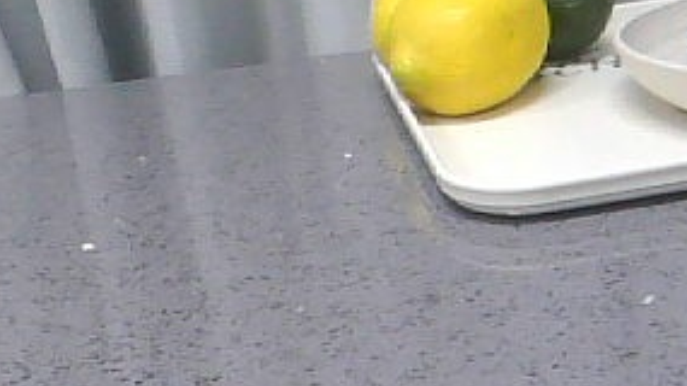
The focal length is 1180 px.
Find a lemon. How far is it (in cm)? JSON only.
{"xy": [471, 30], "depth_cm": 50.5}
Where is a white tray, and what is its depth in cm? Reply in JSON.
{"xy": [582, 138], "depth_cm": 48.9}
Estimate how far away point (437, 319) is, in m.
0.346
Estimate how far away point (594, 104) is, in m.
0.533
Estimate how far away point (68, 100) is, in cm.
65.9
